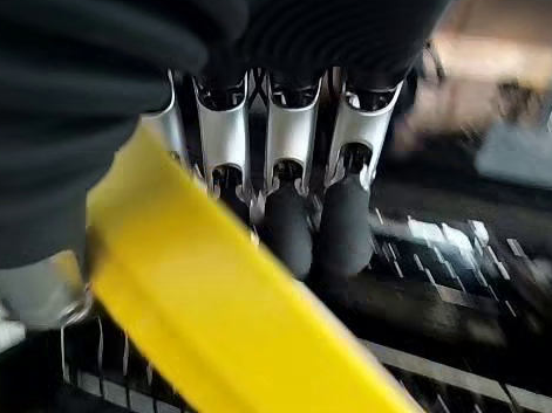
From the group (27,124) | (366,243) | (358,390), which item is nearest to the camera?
(27,124)

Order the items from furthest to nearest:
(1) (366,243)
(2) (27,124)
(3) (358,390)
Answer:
(1) (366,243)
(3) (358,390)
(2) (27,124)

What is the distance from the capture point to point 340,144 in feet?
0.434

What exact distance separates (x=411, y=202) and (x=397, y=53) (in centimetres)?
14.5

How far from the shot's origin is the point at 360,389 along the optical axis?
0.090 metres

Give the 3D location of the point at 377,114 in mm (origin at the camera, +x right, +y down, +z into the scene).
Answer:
(32, -29, 121)

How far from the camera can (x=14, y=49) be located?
0.157ft

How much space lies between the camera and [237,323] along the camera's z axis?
9.0 cm

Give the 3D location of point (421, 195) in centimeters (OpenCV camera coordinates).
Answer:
(8.2, -0.5, 21.4)

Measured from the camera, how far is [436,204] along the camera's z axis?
0.212 m

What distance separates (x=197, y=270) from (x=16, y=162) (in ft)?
0.152

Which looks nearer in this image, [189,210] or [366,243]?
[189,210]

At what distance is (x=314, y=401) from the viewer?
3.56 inches

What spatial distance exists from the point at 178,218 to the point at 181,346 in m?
0.034

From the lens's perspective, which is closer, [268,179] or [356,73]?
[356,73]

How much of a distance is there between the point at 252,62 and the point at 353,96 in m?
0.044

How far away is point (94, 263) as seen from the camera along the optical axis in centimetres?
9.7

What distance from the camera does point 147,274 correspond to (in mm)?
92

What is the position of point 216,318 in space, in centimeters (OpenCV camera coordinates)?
(-1.5, 2.8, 9.0)

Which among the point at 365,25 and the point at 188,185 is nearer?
the point at 365,25

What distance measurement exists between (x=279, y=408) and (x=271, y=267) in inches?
1.42

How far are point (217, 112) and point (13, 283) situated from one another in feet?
0.261

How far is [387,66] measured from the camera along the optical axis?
0.293ft
